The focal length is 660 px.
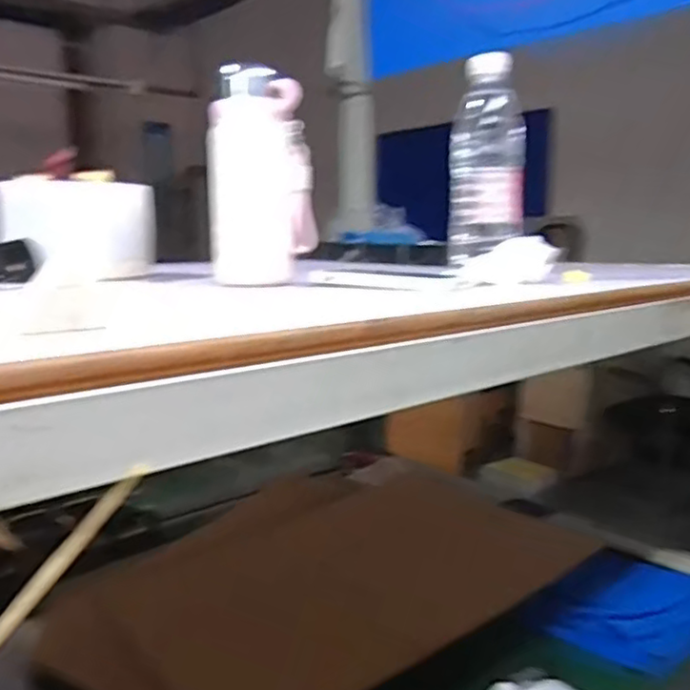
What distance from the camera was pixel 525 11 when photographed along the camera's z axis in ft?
4.15

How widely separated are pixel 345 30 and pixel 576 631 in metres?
1.32

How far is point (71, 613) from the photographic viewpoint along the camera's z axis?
82.4cm

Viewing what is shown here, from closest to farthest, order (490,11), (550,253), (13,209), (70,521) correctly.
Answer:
(550,253), (13,209), (70,521), (490,11)

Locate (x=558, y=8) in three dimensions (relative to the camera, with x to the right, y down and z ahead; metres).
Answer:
(0.396, -0.624, 1.226)

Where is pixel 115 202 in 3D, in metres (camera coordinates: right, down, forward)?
(-0.264, -0.164, 0.764)

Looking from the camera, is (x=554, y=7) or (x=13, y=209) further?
(x=554, y=7)

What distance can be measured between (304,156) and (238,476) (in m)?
0.95

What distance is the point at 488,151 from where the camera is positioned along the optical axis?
0.70m

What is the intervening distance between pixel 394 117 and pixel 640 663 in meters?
1.11

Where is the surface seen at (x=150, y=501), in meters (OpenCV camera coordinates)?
(-0.369, 0.297, 1.254)

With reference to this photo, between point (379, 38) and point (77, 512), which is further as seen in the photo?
point (379, 38)

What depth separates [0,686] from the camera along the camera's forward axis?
678 mm

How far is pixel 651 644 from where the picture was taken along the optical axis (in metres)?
0.85

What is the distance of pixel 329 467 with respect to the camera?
1.51 metres

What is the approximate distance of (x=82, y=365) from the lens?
270 mm

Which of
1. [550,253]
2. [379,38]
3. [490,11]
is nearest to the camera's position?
[550,253]

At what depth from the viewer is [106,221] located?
760 mm

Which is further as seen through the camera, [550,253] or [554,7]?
[554,7]

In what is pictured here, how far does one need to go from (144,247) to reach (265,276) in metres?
0.25

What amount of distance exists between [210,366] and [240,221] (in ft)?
1.19

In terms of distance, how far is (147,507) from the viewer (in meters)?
1.22

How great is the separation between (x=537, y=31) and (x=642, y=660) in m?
1.06
